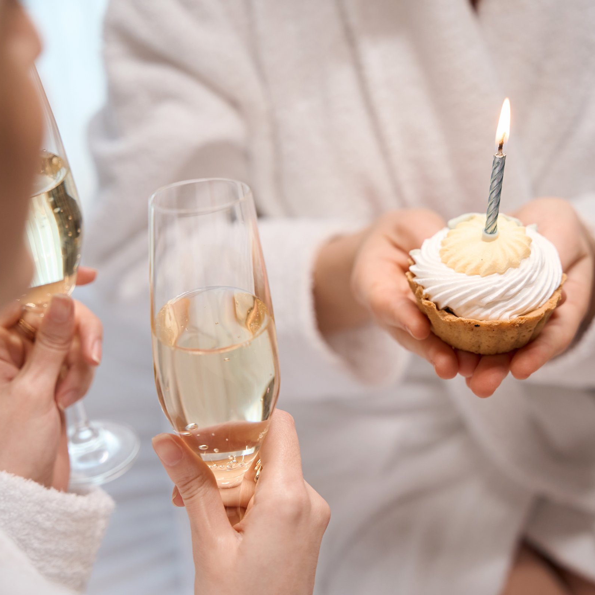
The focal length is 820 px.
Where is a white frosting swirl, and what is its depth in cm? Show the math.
Position in the image: (490, 287)
Opposite edges: (417, 282), (559, 282)
Size in pixels = 559 - 417 = 142 px
Physical size ~ 6.9 cm
Depth = focal length * physical size / size in pixels = 820 * 6.9 / 142 = 39.8 cm
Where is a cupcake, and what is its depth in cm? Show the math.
Position in the image: (487, 283)
Opposite edges: (407, 277), (560, 290)
Size in pixels = sqrt((560 - 407)**2 + (290 - 277)**2) = 154 px
Physical size ~ 7.4 cm
Depth = focal length * physical size / size in pixels = 820 * 7.4 / 154 = 39.4 cm
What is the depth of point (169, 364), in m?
0.341
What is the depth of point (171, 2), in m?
0.577
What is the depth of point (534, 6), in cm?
57.3
